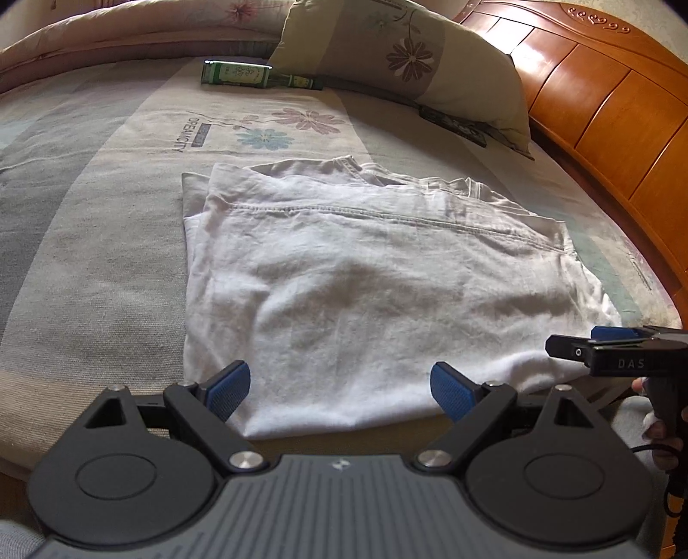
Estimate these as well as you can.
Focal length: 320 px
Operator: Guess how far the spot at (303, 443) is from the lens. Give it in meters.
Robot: It's about 0.158 meters away.
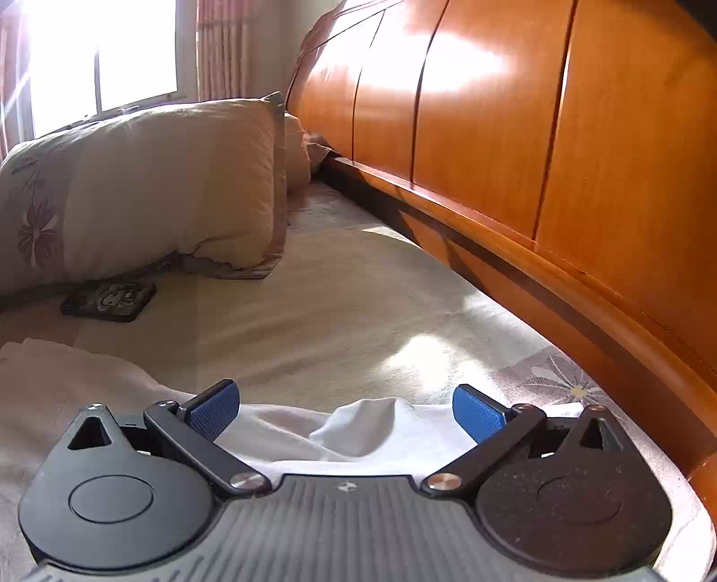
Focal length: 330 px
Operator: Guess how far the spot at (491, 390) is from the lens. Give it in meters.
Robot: It's about 0.246 meters away.
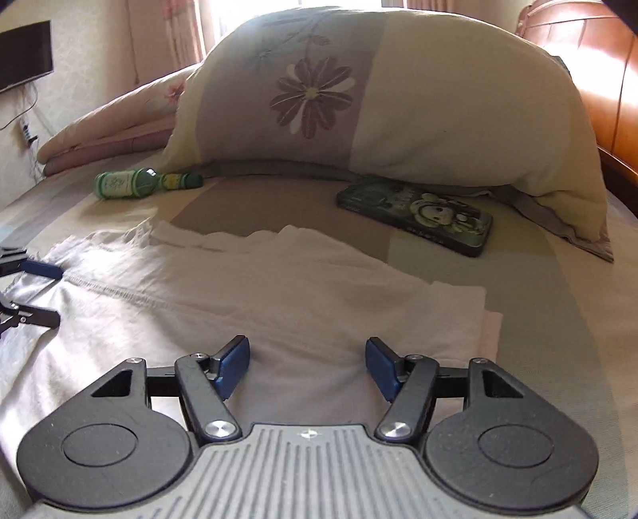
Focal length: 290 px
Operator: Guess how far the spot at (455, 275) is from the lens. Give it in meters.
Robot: It's about 0.213 meters away.
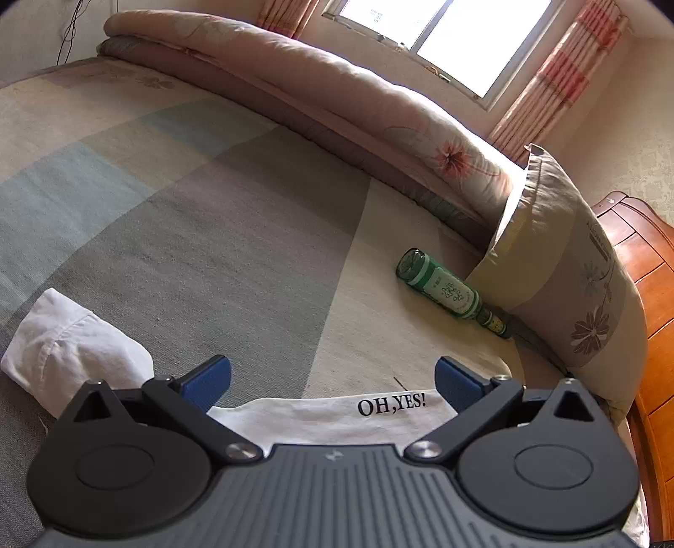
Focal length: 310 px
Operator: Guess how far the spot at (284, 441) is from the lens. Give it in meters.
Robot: It's about 0.208 meters away.
